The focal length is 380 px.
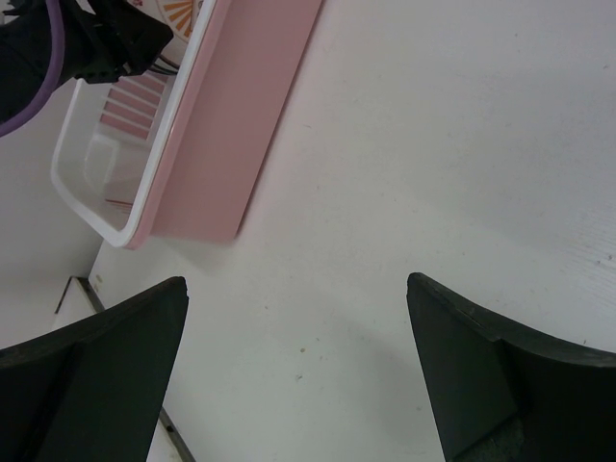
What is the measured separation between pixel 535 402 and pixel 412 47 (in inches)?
15.05

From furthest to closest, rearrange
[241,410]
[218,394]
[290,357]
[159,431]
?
1. [159,431]
2. [218,394]
3. [241,410]
4. [290,357]

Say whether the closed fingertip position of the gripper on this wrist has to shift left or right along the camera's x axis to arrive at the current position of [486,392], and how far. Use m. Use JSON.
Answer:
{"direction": "right", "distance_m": 0.044}

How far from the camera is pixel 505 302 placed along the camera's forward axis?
28.1cm

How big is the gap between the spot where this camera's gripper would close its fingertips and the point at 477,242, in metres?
0.207

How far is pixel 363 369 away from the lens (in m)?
0.342

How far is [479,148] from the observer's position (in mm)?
315

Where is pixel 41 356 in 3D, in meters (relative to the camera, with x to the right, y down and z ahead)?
(-0.053, 0.024, 0.074)

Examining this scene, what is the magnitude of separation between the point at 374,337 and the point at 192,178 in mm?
242

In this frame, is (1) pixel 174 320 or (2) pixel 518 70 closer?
(1) pixel 174 320

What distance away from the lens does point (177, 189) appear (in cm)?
38.6

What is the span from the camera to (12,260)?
69.8 cm

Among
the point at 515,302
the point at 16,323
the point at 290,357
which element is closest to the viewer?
the point at 515,302

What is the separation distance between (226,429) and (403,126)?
385mm

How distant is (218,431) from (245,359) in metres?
0.095

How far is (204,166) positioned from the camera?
0.404 m

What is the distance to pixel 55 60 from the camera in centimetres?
31.3

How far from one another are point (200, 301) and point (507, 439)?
476mm

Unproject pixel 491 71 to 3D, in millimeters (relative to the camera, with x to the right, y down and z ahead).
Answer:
(155, -138, 321)

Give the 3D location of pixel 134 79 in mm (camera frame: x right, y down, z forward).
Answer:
(-271, -238, 581)

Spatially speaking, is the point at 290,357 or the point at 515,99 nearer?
the point at 515,99

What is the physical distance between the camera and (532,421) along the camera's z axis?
0.215 feet

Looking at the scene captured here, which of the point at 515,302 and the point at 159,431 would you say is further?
the point at 159,431

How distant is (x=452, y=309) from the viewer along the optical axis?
103 mm

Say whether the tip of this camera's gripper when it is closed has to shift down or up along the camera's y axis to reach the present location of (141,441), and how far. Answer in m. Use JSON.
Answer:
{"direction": "down", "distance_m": 0.040}

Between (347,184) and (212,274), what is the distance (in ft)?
0.749

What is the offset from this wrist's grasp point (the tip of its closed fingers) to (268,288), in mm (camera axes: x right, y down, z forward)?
(-43, 43, 288)
